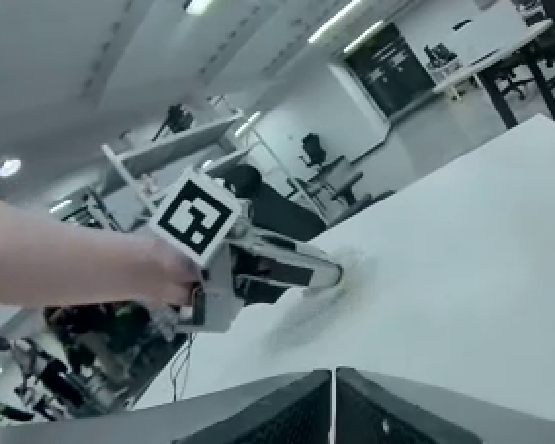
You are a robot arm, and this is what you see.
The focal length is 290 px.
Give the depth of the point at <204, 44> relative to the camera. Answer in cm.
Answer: 357 cm
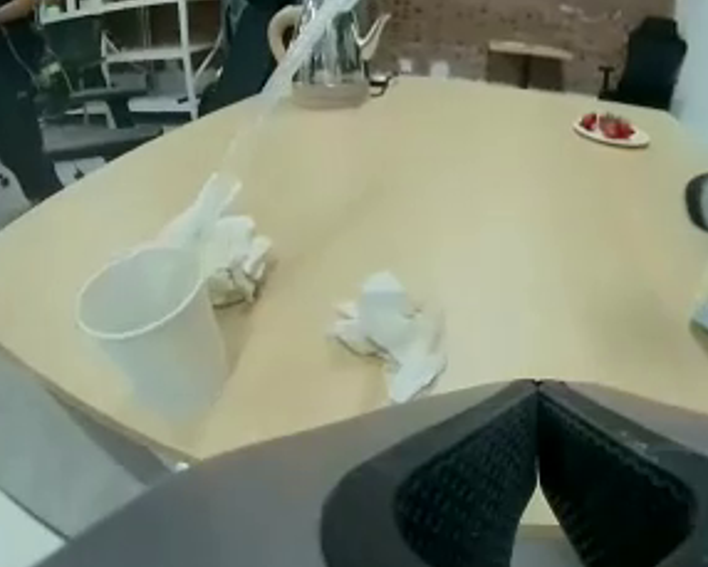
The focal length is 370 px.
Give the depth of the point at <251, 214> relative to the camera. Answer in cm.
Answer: 40 cm
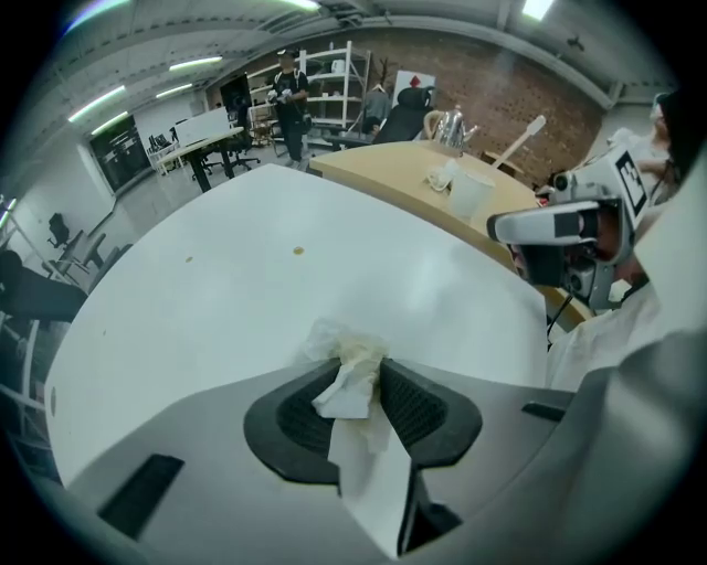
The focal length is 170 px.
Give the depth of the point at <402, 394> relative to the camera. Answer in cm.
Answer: 8 cm
